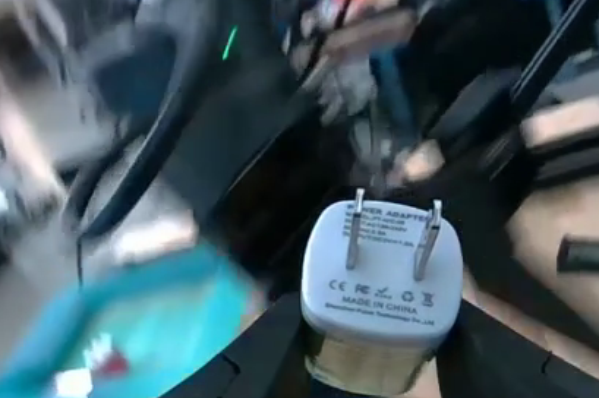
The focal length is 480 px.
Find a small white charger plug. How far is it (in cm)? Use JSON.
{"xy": [381, 288], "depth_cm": 8.5}
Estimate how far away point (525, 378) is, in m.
0.068
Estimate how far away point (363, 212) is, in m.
0.093
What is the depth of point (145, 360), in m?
0.532
